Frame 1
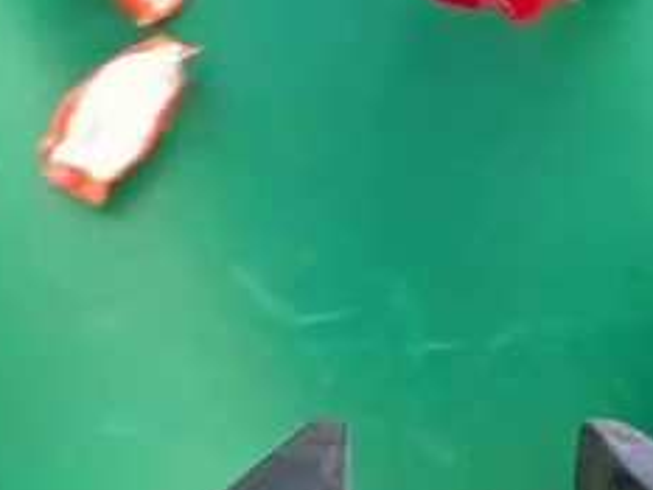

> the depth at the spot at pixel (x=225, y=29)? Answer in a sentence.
It's roughly 41.8 cm from the lens.
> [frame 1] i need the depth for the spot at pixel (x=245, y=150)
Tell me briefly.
39.0 cm or so.
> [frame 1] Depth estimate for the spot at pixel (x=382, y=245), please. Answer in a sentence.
I'd say 36.5 cm.
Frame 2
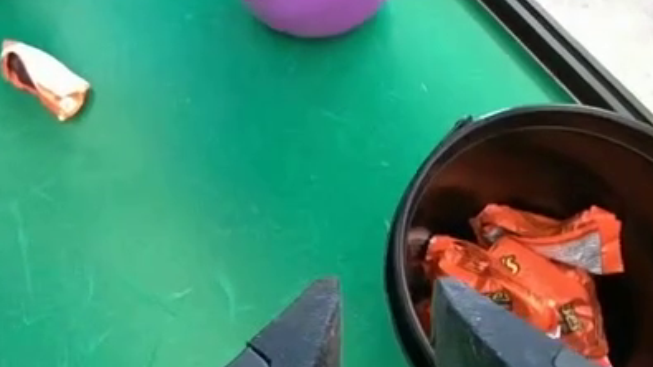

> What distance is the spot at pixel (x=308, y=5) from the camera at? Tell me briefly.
36.0 cm or so.
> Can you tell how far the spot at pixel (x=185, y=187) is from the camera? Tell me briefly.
Depth: 36.5 cm.
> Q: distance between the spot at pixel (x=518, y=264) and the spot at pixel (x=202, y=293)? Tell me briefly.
roughly 18.6 cm
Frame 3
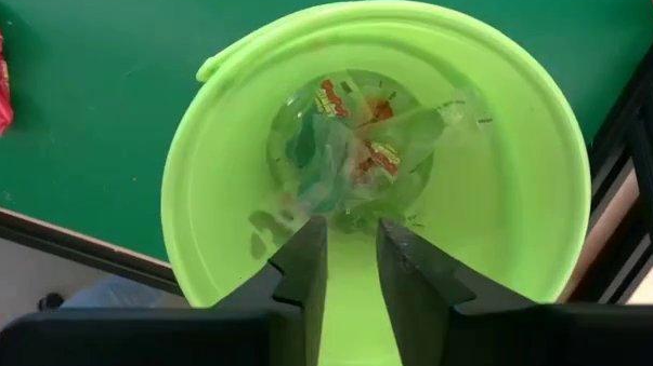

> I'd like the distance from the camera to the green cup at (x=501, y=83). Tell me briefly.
Roughly 12.6 cm.
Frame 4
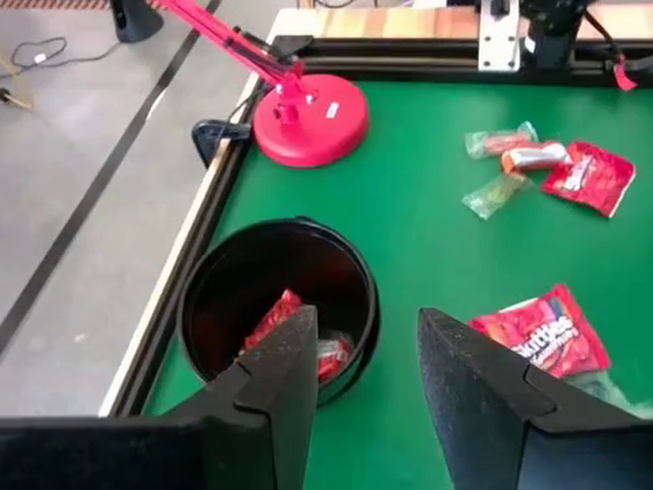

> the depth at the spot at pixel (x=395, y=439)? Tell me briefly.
Around 36.4 cm.
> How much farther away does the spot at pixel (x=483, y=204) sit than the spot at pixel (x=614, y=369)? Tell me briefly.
Approximately 10.6 cm.
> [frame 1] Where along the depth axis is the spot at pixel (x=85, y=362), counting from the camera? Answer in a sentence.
The spot at pixel (x=85, y=362) sits about 35.9 cm away.
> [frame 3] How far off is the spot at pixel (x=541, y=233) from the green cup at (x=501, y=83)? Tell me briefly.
Straight line: 6.2 cm.
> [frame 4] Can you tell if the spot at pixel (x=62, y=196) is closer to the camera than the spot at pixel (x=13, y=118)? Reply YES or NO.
YES.
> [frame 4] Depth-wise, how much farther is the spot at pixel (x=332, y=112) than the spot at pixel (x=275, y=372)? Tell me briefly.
By about 47.7 cm.
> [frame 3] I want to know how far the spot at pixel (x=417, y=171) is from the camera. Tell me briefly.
About 22.1 cm.
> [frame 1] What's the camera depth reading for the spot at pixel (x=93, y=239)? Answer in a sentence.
It's 38.1 cm away.
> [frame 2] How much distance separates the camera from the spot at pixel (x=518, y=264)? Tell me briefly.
27.8 cm.
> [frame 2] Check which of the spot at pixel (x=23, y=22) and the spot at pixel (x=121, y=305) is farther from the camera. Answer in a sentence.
The spot at pixel (x=23, y=22) lies farther out.
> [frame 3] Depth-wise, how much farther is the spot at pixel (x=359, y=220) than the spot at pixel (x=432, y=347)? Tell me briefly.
About 16.0 cm.
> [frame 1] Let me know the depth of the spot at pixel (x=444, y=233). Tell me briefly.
Depth: 36.4 cm.
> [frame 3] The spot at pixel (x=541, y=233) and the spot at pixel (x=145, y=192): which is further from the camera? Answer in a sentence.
The spot at pixel (x=145, y=192) is the farther one.
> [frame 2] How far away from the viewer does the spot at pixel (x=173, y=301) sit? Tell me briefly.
About 32.9 cm from the camera.
